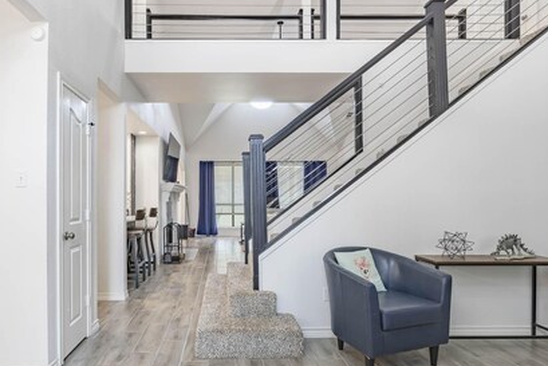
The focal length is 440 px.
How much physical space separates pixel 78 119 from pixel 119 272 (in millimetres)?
2175

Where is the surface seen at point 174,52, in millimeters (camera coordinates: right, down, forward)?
(-1121, -1450, 4868)

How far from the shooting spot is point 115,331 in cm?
377

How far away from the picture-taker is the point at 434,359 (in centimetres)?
328

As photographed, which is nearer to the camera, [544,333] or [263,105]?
[544,333]

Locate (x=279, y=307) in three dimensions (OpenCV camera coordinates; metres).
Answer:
(0.03, 1.07, 3.77)

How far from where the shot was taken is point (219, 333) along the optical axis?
3.27 meters

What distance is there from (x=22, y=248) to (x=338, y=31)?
3.95m

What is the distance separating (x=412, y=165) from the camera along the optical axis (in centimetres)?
400

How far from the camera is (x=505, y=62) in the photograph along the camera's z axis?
4.12 metres

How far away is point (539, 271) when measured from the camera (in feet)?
13.4

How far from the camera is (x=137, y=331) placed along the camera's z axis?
149 inches

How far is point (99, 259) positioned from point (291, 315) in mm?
2506

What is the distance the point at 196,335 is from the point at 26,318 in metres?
1.29

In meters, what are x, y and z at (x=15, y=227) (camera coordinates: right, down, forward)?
(-1.71, 0.29, 2.72)

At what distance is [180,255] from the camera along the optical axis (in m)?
8.11

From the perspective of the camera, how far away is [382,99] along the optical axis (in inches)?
201

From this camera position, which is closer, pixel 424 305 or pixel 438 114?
pixel 424 305

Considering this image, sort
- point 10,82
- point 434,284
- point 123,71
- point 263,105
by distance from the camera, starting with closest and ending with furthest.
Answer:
point 10,82 < point 434,284 < point 123,71 < point 263,105

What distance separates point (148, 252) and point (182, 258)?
63.4 inches

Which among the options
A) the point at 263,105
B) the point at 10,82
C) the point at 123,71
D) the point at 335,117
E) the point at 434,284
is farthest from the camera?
the point at 263,105

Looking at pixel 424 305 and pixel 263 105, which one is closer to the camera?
pixel 424 305

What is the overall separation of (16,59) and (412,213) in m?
3.32
